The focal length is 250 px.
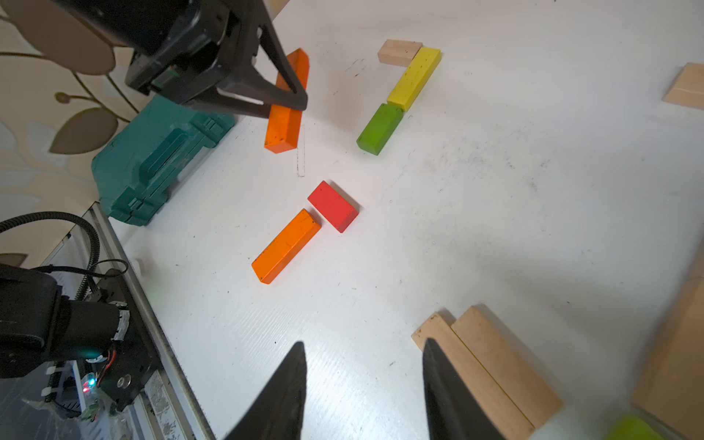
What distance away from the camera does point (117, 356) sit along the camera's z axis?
30.8 centimetres

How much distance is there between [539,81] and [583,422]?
289 millimetres

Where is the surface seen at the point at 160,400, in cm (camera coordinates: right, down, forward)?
(-22.3, 19.5, 27.9)

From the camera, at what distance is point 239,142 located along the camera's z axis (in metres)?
0.414

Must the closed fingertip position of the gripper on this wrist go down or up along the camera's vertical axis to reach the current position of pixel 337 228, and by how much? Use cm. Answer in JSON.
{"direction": "up", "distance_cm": 3.8}

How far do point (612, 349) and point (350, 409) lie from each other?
0.201 metres

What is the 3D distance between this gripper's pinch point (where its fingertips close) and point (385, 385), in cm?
14.5

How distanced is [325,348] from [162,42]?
0.827 ft

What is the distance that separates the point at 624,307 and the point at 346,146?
0.973 feet

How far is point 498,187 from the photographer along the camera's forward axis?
241 millimetres

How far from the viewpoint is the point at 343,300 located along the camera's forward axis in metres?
0.251

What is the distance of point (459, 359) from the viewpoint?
189 mm

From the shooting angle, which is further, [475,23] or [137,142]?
[137,142]

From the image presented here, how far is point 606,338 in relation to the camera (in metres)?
0.175

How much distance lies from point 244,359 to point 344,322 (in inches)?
4.73

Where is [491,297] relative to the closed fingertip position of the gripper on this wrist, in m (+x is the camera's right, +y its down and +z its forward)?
(0.113, 0.013, 0.113)

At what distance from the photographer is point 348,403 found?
0.705ft

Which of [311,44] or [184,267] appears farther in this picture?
[311,44]

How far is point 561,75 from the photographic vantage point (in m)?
0.263

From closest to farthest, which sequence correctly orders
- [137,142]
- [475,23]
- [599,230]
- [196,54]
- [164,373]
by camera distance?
1. [196,54]
2. [599,230]
3. [164,373]
4. [475,23]
5. [137,142]

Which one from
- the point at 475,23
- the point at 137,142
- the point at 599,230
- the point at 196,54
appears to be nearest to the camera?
the point at 196,54

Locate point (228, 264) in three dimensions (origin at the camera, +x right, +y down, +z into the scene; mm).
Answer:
(-167, 59, 321)

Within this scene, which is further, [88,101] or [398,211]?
[88,101]

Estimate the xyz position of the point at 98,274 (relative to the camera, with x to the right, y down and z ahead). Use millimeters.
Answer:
(-386, 82, 367)

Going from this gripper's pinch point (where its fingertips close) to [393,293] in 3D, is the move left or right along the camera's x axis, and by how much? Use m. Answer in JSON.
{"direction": "right", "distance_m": 0.035}

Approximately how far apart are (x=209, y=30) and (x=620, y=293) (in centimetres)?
32.4

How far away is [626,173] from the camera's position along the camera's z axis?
20.9 centimetres
